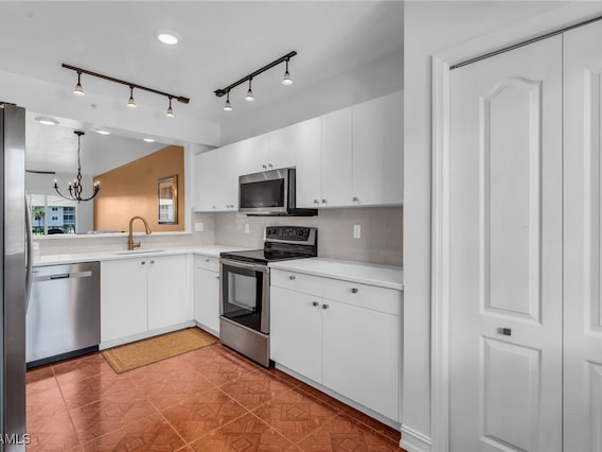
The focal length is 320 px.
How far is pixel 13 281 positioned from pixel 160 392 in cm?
147

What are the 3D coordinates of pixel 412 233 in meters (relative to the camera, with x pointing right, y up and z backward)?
(0.60, -0.04, -1.73)

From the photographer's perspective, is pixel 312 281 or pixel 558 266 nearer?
pixel 558 266

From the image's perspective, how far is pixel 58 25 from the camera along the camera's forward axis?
2064 mm

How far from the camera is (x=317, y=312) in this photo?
2236mm

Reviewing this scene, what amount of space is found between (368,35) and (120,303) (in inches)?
126

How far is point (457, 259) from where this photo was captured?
62.4 inches

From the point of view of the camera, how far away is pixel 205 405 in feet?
7.05

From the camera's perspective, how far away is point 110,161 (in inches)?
276

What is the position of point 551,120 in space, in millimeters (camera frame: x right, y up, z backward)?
(1036, 436, -1329)

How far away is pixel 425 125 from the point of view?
1.67m

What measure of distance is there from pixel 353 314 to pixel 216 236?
2.96m

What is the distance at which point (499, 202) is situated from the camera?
146cm

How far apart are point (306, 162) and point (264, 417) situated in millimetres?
1920

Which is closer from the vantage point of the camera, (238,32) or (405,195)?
(405,195)

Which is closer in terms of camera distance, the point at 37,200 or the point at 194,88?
the point at 194,88

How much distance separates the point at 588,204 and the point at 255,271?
84.3 inches

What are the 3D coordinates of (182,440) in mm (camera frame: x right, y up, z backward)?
(-675, -1225, -1805)

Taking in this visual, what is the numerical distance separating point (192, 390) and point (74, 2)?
2.63 meters

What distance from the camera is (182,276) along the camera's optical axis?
3585 mm

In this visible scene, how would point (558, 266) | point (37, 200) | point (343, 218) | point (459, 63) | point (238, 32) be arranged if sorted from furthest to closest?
point (37, 200)
point (343, 218)
point (238, 32)
point (459, 63)
point (558, 266)

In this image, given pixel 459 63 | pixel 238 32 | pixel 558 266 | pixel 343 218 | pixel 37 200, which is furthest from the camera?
pixel 37 200

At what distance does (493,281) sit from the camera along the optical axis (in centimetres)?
148
